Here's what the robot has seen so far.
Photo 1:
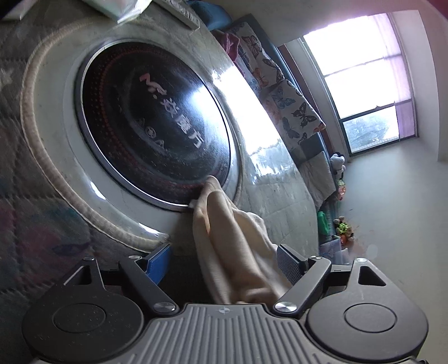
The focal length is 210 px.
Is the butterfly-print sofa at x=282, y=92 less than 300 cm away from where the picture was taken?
Yep.
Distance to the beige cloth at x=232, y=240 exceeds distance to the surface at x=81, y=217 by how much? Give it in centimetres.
4.8
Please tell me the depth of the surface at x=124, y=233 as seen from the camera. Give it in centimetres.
14.3
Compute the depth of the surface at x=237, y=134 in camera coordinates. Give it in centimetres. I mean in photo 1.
35.0
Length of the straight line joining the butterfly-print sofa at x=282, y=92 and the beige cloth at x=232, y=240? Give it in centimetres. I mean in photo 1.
181.4
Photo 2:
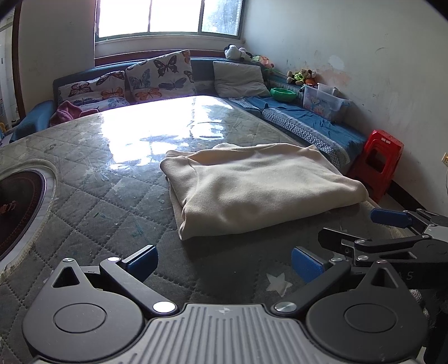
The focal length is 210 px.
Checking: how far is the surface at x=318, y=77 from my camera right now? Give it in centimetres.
183.4
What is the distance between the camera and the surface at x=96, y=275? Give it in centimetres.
8.3
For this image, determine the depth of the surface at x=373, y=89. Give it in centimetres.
137.8
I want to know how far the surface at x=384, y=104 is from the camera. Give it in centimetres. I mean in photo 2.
134.6
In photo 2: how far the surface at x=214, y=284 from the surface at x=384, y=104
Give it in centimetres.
207.1
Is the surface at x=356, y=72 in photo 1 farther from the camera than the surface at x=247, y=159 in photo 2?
Yep.
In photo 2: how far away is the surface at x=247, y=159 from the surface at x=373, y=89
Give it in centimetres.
193.3
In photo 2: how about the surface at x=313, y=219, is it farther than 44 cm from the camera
Nope.
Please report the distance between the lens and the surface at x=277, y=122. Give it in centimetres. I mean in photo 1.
178.3
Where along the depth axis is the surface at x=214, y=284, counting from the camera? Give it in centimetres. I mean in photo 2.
19.6
